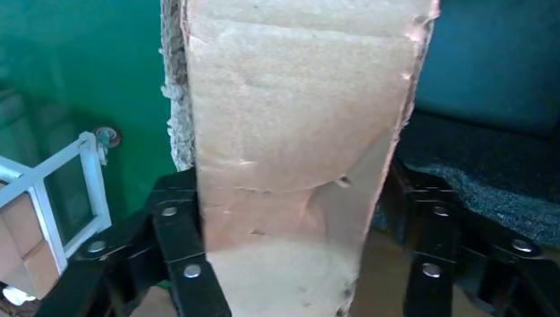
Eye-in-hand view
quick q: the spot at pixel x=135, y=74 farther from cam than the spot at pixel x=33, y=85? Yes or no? no
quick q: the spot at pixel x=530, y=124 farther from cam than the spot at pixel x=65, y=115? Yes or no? no
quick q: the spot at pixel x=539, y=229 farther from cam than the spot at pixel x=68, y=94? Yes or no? no
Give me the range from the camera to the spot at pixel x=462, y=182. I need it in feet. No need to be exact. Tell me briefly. The depth is 1 foot.
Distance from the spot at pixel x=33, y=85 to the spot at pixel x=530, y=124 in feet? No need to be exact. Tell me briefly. approx 6 feet
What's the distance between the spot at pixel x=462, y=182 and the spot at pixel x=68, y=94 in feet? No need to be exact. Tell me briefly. Somewhere around 5 feet.
